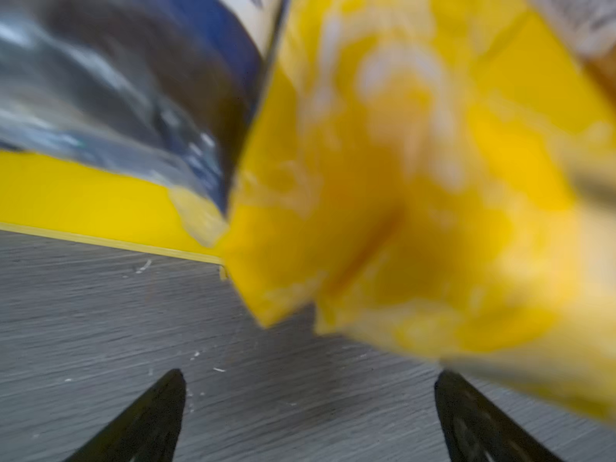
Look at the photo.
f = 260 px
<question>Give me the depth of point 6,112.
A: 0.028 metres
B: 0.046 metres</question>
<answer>B</answer>
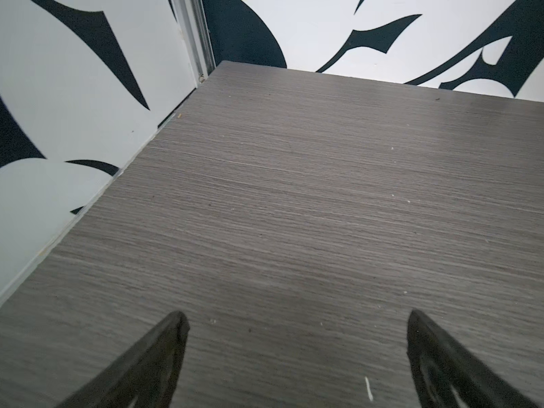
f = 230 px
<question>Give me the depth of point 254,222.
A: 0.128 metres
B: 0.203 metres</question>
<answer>B</answer>
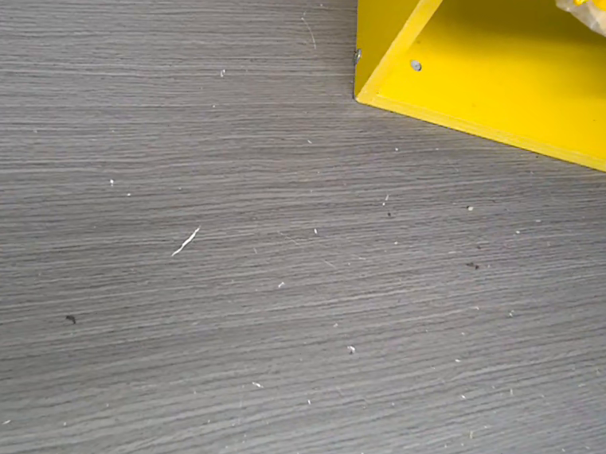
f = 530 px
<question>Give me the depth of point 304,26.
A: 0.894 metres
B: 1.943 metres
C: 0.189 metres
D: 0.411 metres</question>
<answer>D</answer>
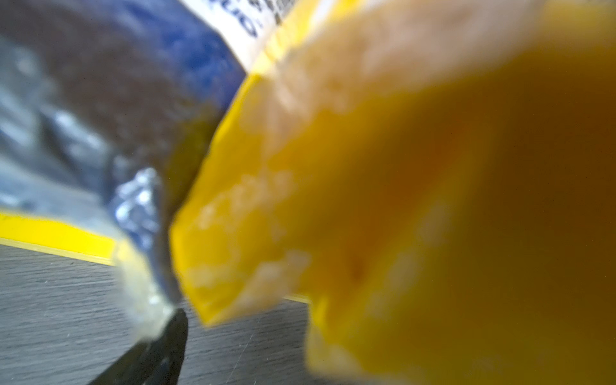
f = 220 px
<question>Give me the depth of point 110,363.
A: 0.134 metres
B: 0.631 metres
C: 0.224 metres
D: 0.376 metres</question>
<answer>A</answer>
